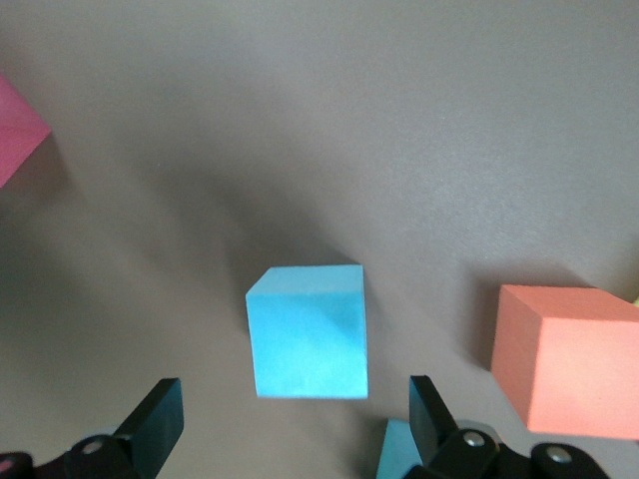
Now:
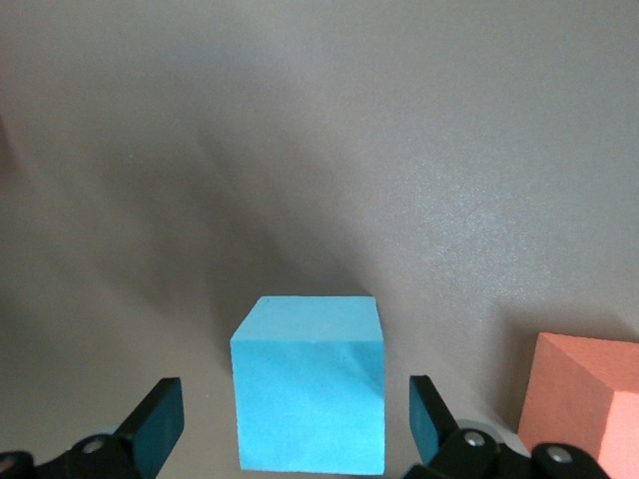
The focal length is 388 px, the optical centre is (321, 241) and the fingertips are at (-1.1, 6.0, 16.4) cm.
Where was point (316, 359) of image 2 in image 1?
[315, 311]
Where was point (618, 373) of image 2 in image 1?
[553, 307]
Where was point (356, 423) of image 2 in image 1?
[346, 358]
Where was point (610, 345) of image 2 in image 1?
[559, 291]
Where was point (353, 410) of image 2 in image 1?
[343, 349]
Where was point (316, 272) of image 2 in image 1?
[312, 247]
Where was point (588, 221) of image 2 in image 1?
[534, 189]
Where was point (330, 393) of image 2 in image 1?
[326, 336]
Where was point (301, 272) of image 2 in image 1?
[300, 247]
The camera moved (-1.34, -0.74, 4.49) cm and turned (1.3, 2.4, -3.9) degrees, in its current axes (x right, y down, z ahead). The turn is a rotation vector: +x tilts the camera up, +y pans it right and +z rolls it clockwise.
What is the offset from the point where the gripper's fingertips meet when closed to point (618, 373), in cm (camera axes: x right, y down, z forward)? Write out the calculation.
Match in image 1: (553, 307)
Lens distortion: small
With the camera's turn undone = (553, 307) rotated by (-1.3, -2.4, 3.9) degrees = (527, 329)
Parallax in x = 527 - 618 = -91 px
Pixels from centre = 527 - 321 = 206 px
Depth = (focal length * move right - pixels from centre * move ahead) / parallax = (388 * (-1.34) - 206 * 4.49) / (-91) = (-519.92 - 924.94) / (-91) = -1444.86 / (-91) = 15.9 cm
Right of the camera ≈ 12.3 cm
Down from the camera ≈ 5.5 cm
Offset = (right, down, depth) - fingertips = (12.3, 5.5, 15.9) - (-1.1, 6.0, 16.4) = (13.4, -0.5, -0.5) cm
Between the fingers? no
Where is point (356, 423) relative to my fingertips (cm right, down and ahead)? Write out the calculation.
Match in image 1: (346, 358)
Lens distortion: small
With the camera's turn undone = (346, 358) rotated by (-1.3, -2.4, 3.9) degrees = (321, 368)
Parallax in y = 368 - 423 = -55 px
Pixels from centre = 368 - 241 = 127 px
Depth = (focal length * move down - pixels from centre * move ahead) / parallax = (388 * (-0.74) - 127 * 4.49) / (-55) = (-287.12 - 570.23) / (-55) = -857.35 / (-55) = 15.6 cm
Right of the camera = (x - centre x) * depth / focal length = (356 - 321) * 15.6 / 388 = 1.4 cm
Down from the camera = (y - centre y) * depth / focal length = (423 - 241) * 15.6 / 388 = 7.3 cm
Offset = (right, down, depth) - fingertips = (1.4, 7.3, 15.6) - (-1.1, 6.0, 16.4) = (2.5, 1.3, -0.8) cm
Between the fingers? maybe
